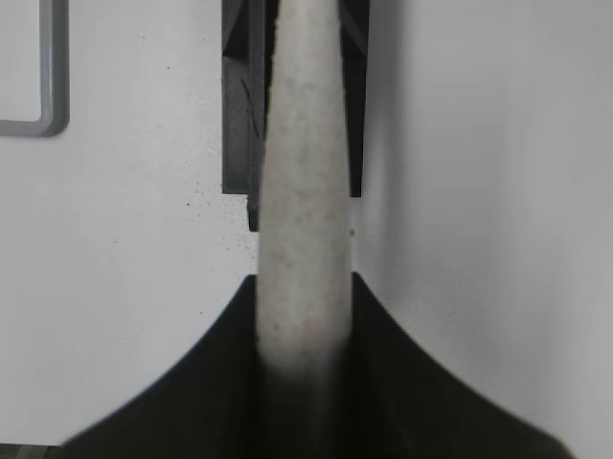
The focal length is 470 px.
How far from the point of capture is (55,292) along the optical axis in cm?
27.6

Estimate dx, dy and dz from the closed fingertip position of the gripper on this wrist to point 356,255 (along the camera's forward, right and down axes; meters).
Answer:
(0.152, 0.029, 0.000)

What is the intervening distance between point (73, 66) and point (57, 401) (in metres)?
0.197

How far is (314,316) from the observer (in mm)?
84

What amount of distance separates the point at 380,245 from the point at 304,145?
0.648ft

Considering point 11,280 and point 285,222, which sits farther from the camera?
point 11,280

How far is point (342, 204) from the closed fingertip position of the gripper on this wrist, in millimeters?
44

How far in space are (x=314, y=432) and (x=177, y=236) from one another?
0.664 ft

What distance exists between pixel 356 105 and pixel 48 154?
0.174 m

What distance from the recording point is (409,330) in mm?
280

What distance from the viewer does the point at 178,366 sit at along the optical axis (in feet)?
0.256

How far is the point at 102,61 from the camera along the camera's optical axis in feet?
0.848

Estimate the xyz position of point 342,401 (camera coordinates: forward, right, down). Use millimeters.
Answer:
(89, 6, 36)

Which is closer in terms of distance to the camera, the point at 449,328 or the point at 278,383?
the point at 278,383

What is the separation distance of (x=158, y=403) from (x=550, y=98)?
262 millimetres

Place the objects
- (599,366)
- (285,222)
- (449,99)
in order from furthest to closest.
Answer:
(599,366), (449,99), (285,222)

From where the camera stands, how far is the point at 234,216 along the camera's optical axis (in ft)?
0.886

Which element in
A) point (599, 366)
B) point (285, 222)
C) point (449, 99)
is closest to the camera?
point (285, 222)

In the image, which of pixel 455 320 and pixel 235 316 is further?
pixel 455 320

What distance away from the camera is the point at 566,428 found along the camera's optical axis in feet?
0.949

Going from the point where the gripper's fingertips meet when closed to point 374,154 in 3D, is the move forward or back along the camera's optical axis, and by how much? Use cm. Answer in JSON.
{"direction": "forward", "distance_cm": 14.4}

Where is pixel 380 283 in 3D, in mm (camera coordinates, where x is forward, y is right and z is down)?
(276, 42, 42)

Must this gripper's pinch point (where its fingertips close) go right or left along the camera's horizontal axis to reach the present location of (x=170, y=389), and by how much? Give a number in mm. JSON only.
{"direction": "left", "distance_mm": 19}

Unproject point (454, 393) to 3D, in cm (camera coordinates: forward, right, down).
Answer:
(6.9, 2.1, 2.7)

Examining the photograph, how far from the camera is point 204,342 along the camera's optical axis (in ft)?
0.280

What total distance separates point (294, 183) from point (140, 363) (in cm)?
24.3

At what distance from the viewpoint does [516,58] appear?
0.257 meters
